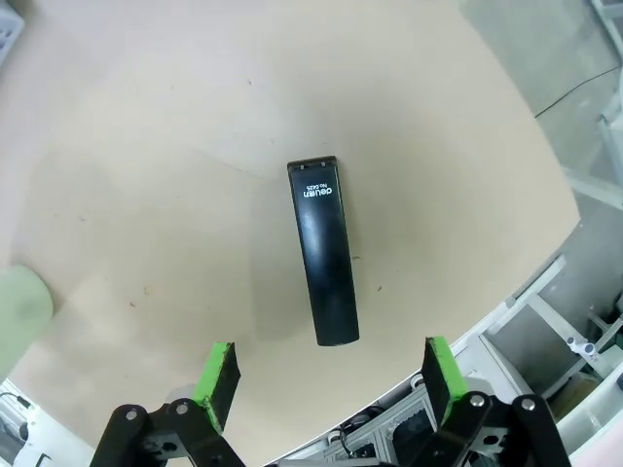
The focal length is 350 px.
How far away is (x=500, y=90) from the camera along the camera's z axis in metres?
0.214

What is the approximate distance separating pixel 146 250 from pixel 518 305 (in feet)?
4.796

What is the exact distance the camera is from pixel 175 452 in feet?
0.339

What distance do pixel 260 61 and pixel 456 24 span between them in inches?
5.40

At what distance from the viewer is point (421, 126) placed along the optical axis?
22.3 centimetres

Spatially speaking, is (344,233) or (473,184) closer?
(344,233)

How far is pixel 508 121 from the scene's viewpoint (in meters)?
0.222

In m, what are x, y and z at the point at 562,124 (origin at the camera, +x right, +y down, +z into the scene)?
(0.933, -0.444, 1.030)

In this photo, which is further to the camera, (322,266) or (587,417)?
(587,417)

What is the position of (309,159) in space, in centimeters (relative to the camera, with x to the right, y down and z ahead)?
(-0.2, -5.4, 22.5)

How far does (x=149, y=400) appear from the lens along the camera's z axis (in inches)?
12.02

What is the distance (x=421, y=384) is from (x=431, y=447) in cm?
142.7

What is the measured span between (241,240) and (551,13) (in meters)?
1.397

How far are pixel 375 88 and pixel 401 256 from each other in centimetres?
12.2

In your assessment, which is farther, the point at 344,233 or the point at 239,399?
the point at 239,399

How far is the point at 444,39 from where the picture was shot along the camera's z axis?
0.201m

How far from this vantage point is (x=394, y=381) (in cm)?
30.4

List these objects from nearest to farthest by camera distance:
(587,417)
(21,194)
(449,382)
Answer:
(449,382), (21,194), (587,417)

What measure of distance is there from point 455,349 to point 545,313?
0.409m

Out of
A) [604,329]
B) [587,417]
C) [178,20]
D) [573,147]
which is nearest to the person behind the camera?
[178,20]

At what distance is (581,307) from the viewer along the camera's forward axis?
1395 mm

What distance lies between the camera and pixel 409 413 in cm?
128.8

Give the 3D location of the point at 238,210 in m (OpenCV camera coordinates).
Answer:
(-0.051, -0.022, 0.240)
